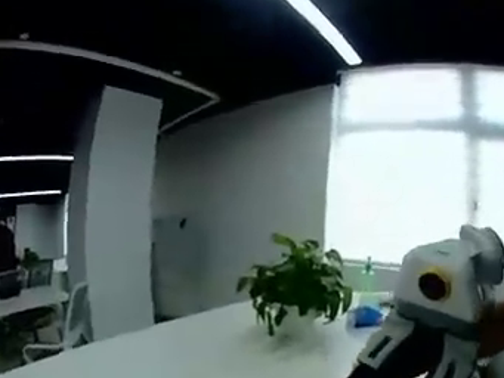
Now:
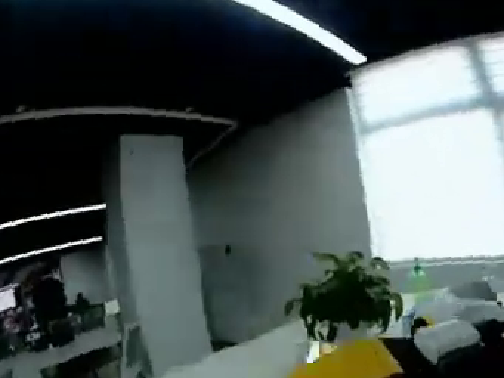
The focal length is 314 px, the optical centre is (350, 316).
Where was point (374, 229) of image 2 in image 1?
[331, 226]
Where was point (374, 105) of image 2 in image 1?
[357, 107]
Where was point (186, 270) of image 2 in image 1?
[140, 237]
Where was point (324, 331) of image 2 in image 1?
[273, 313]
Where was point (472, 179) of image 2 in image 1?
[435, 194]
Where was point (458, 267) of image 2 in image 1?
hidden
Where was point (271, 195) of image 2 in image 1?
[236, 176]
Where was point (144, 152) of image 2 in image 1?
[122, 109]
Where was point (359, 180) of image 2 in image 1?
[326, 176]
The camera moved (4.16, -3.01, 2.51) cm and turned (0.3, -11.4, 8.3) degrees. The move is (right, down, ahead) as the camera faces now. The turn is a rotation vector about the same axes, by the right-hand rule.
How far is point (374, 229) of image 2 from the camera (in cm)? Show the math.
Same point in image 1: (331, 226)
Lens distortion: small
Without the rotation = (331, 226) rotated by (-0.3, 11.4, -8.3) degrees = (381, 227)
Parallax in x = 381 - 374 = 7 px, too small to triangulate
Depth ≈ 258.9 cm
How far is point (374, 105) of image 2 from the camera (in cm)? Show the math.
Same point in image 1: (357, 107)
Lens distortion: too large to triangulate
Depth ≈ 226.4 cm
